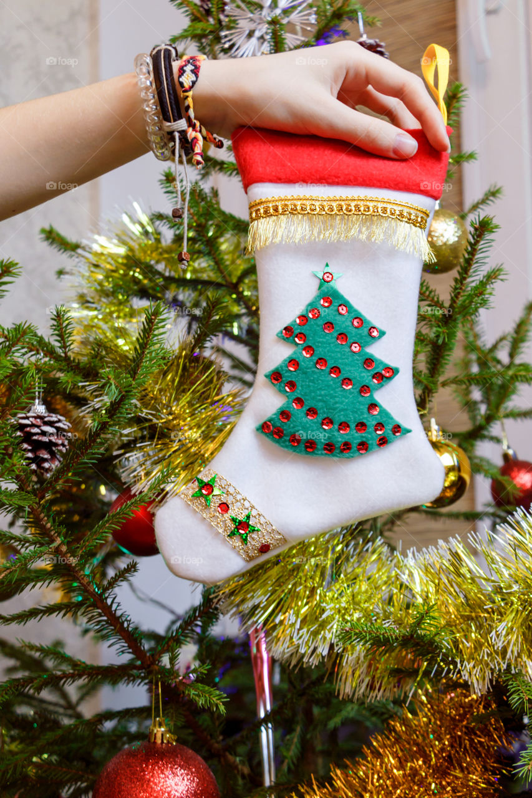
Query: How broad is the beaded bracelet at [151, 108]?
Result: 0.009 m
Query: Measure the width of the leather bracelet at [168, 93] from the image.
Result: 0.011 m
Query: What is the length of the leather bracelet at [168, 93] at its widest or tallest, whichever is longer?
Result: 0.062 m
Query: How long is the beaded bracelet at [151, 108] in reality?
Result: 0.061 m
Query: Please tell me the depth of the beaded bracelet at [151, 108] as seen from the camera.
Result: 0.496 m
Query: how far between the leather bracelet at [168, 93] and the christmas stocking at [318, 355]
Result: 0.166 m
Query: Of the gold christmas ball ornament at [451, 467] and the braided bracelet at [193, 123], which sits deeper in the scene?
Result: the gold christmas ball ornament
